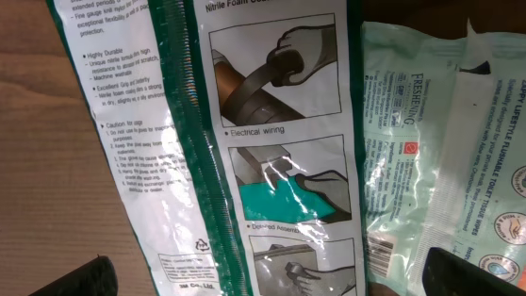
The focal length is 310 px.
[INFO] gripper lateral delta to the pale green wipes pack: Right: 7 cm
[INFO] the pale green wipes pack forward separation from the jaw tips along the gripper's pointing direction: 4 cm
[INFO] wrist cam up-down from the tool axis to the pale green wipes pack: Up: 5 cm
